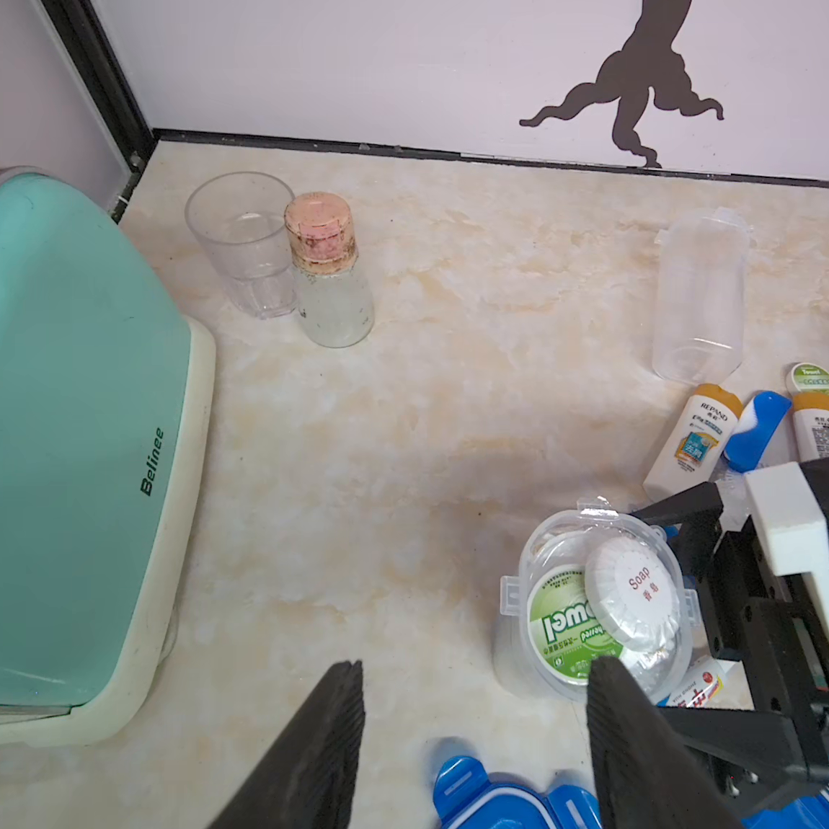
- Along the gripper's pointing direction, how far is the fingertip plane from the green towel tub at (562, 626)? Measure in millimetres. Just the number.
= 86
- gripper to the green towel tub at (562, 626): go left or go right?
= right
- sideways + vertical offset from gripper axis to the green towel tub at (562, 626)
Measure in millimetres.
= right 40, then down 82
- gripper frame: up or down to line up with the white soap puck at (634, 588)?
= down
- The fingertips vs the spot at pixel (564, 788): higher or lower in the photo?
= higher
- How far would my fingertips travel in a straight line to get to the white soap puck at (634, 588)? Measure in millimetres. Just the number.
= 136
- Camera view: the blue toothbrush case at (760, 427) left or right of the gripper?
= right
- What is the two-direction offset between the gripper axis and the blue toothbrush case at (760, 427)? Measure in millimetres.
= right 253, then down 111
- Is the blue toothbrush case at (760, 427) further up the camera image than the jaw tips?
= yes
